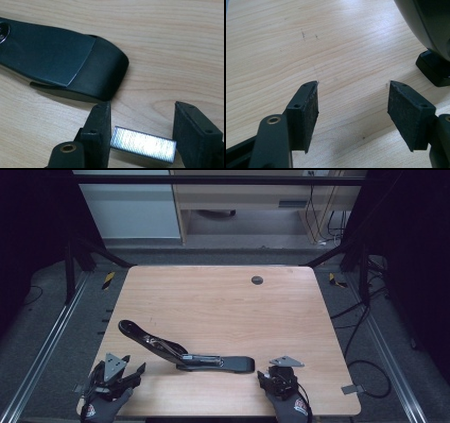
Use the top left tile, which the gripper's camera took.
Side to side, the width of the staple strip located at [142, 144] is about 1.0 centimeters.
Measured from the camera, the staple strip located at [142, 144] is 8.7 centimeters away.
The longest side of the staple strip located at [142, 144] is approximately 2.9 centimeters.
